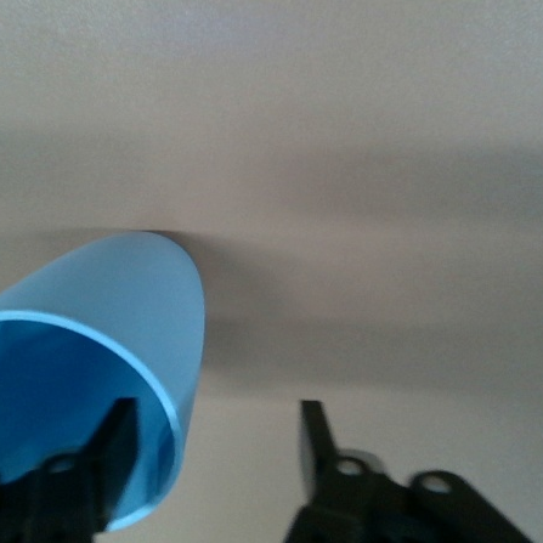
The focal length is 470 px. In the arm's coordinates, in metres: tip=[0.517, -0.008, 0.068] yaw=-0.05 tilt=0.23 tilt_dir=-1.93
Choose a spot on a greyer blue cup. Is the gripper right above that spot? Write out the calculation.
Greyer blue cup: pixel (12, 388)
Where the gripper would land: (238, 325)
Offset right in the picture ≈ -0.076 m
Offset up in the picture ≈ 0.010 m (measured parallel to the ground, though from here the point appears below the landing spot)
Picture right, in the arm's axes = (cos(yaw), sin(yaw)) = (cos(-0.05), sin(-0.05)) = (0.999, -0.050)
Picture up, in the arm's axes = (-sin(yaw), cos(yaw)) = (0.050, 0.999)
Move = offset right * picture right + offset up * picture up = -0.076 * (0.999, -0.050) + 0.010 * (0.050, 0.999) = (-0.075, 0.014) m
Target = tip + move = (0.517, -0.008) + (-0.075, 0.014) = (0.442, 0.006) m
Distance to move = sqrt((-0.075)^2 + 0.014^2) = 0.076 m
Lined up (within 0.02 m)? 0.076 >= 0.02, so no
